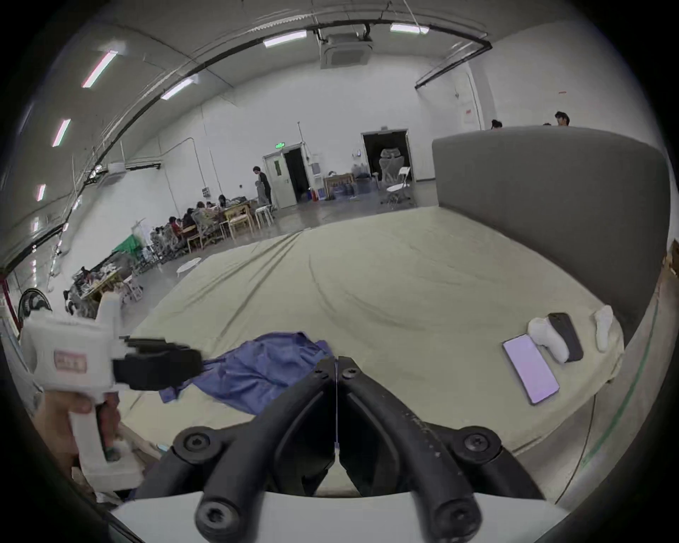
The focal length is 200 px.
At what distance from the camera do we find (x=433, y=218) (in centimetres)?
111.9

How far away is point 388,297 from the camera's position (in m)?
0.571

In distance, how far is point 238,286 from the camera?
846 millimetres

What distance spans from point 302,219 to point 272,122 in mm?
4559

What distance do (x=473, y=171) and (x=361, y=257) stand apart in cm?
107.6

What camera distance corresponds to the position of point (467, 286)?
52.0 cm

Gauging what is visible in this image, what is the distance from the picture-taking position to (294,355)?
0.443m

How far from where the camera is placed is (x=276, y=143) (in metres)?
6.022

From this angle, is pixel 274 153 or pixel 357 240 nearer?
pixel 357 240

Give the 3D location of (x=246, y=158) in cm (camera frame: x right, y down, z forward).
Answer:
(-353.5, -431.3, 630.0)

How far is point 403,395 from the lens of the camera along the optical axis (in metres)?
0.311

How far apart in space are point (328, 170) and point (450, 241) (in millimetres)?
6680

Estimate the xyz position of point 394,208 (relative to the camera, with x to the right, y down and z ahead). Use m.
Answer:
(1.075, -1.254, 3.720)

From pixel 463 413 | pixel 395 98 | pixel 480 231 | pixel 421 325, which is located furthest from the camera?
pixel 395 98

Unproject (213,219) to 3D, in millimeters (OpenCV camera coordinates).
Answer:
(-3719, -1541, 5047)

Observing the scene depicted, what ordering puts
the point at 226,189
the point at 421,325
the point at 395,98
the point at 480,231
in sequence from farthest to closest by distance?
the point at 226,189 → the point at 395,98 → the point at 480,231 → the point at 421,325

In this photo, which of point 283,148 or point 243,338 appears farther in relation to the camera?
point 283,148

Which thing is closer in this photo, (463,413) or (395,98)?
(463,413)

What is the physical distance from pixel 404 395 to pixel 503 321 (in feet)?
1.001

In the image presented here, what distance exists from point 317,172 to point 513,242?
694.8 centimetres

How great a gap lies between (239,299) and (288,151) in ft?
23.366

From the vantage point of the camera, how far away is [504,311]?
1.297 feet

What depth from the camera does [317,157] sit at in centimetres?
624.2
